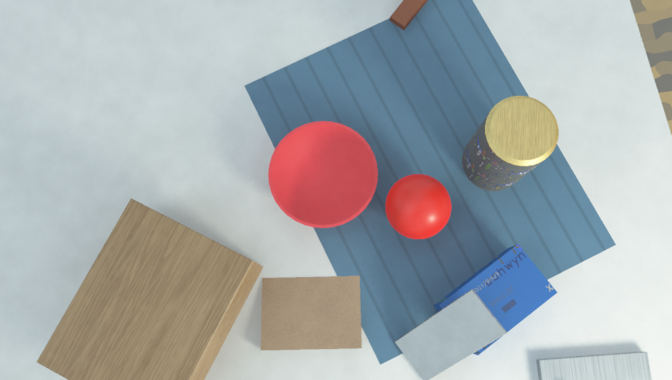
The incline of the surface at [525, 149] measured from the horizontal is 0°.
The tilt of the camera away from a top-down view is 12°.
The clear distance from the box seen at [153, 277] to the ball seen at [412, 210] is 0.14 m.
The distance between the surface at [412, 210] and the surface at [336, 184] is 0.10 m.
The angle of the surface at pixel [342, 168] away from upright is 90°.
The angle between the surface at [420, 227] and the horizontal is 49°.
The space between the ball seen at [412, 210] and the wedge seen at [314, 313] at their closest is 0.06 m.
